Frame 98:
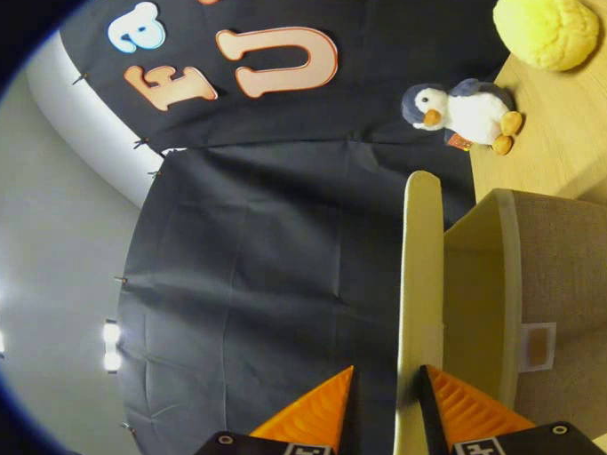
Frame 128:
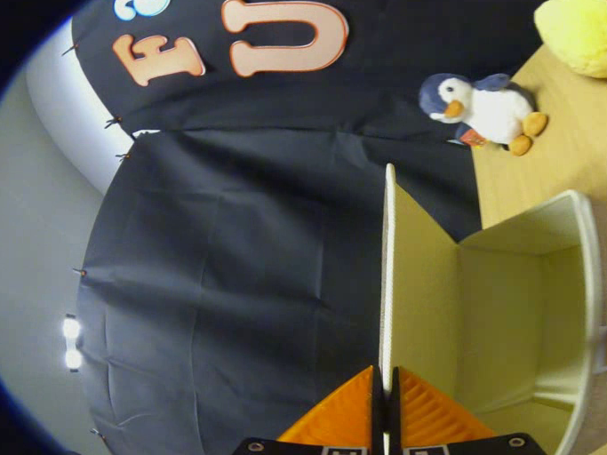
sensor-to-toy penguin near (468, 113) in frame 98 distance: 0.41 m
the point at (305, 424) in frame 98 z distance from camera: 0.08 m
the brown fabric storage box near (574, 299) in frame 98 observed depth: 0.12 m
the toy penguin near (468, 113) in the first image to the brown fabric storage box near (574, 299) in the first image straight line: 0.42 m
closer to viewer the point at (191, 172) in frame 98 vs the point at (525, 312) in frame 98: the point at (525, 312) in frame 98
